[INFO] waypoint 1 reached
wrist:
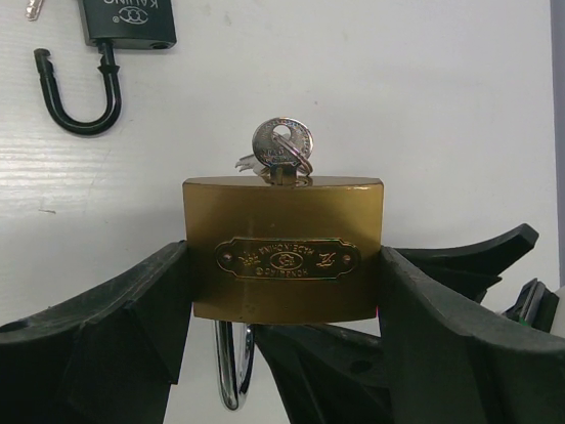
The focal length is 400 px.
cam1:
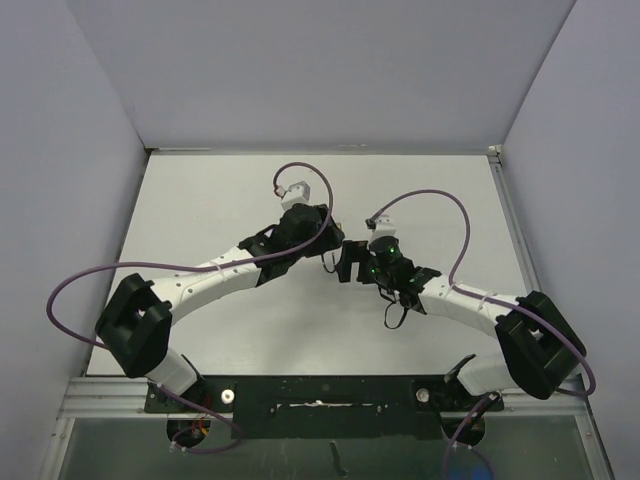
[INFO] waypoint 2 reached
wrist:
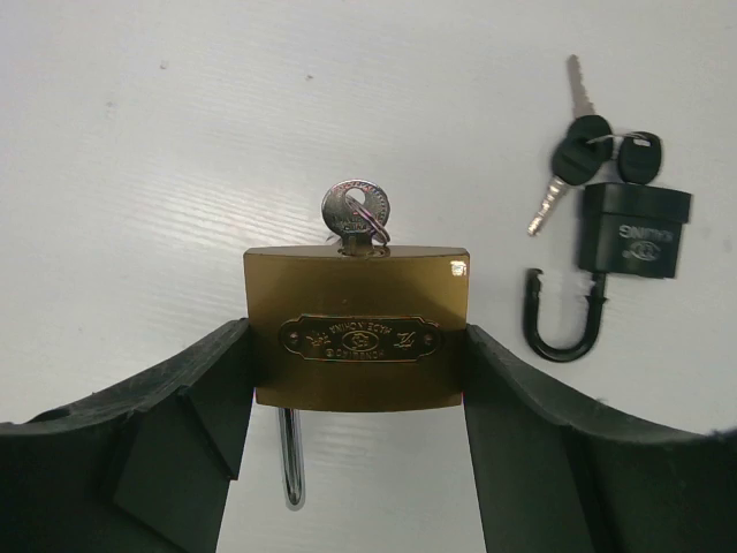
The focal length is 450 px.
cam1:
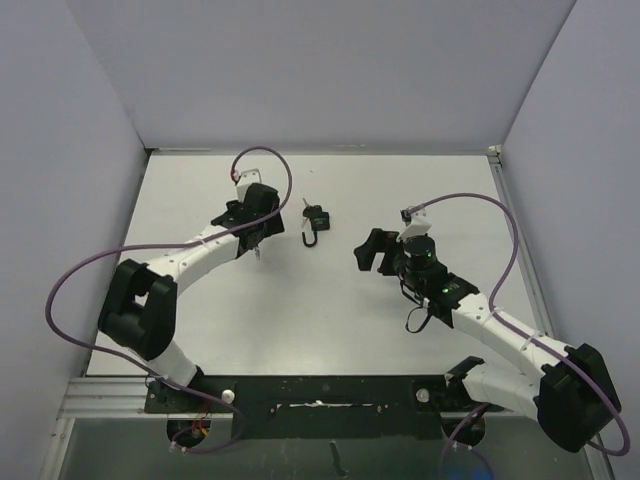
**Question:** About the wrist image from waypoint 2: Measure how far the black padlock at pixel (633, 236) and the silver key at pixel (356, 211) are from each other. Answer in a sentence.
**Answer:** Measured point to point, the black padlock at pixel (633, 236) and the silver key at pixel (356, 211) are 175 mm apart.

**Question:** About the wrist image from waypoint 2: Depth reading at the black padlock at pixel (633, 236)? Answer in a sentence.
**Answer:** From where the picture was taken, the black padlock at pixel (633, 236) is about 235 mm away.

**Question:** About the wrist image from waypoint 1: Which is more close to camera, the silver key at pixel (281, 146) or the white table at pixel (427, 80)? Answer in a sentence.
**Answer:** Between the silver key at pixel (281, 146) and the white table at pixel (427, 80), the lens is nearest to the silver key.

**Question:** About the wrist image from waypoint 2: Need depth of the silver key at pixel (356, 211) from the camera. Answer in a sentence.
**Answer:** Relative to the camera, the silver key at pixel (356, 211) sits at a depth of 133 mm.

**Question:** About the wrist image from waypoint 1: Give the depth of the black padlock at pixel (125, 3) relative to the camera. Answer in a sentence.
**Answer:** Looking through the camera, the black padlock at pixel (125, 3) is about 235 mm away.

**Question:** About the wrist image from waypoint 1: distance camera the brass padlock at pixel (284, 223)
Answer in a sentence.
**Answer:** The distance from the camera to the brass padlock at pixel (284, 223) comes out to 130 mm.

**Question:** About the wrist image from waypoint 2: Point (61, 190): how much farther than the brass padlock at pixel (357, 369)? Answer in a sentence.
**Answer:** How much farther point (61, 190) is than the brass padlock at pixel (357, 369) from the camera: 99 mm.

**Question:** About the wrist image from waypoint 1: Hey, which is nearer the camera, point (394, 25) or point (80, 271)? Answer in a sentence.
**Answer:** Looking at point (394, 25) and point (80, 271), the camera sits closer to point (80, 271).

